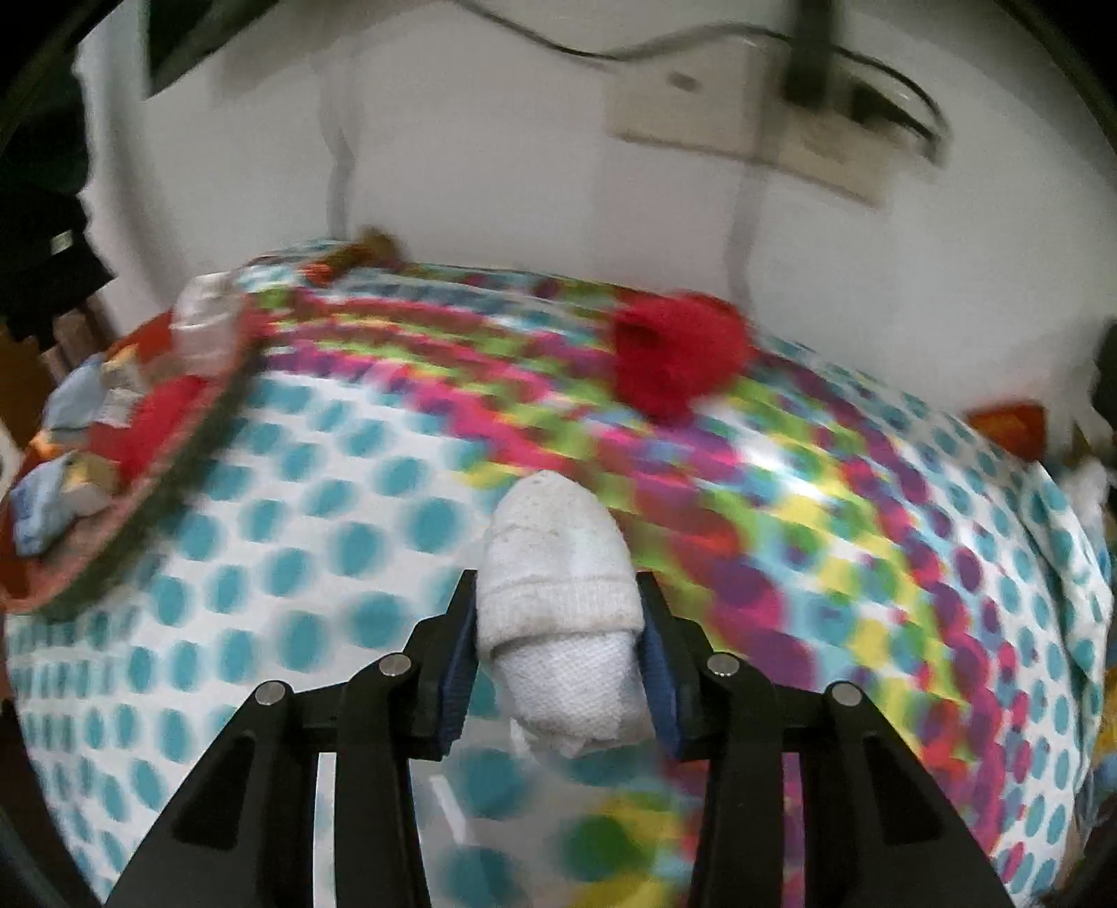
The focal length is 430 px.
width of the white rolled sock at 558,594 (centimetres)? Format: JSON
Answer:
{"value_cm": 3.9}
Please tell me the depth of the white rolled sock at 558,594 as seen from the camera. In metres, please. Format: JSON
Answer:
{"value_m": 0.095}
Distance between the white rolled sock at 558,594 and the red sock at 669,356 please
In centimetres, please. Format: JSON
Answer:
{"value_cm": 12.8}
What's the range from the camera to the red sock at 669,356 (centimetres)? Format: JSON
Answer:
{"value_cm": 18.2}
